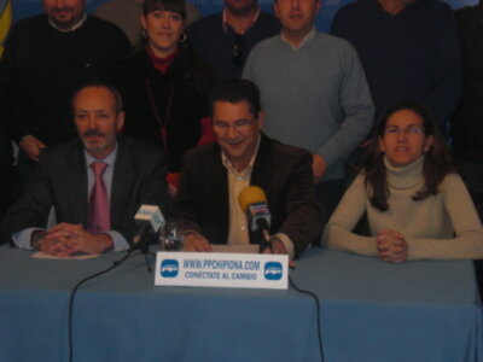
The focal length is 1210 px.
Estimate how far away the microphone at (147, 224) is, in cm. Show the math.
Opposite edges: (141, 205), (141, 241)
Actual span parallel to the image plane ≈ 11.5 cm
Span in the image = 241 - 205 = 36 px
Distance = focal length × actual span / span in the image = 1210 × 11.5 / 36 = 386.5 cm
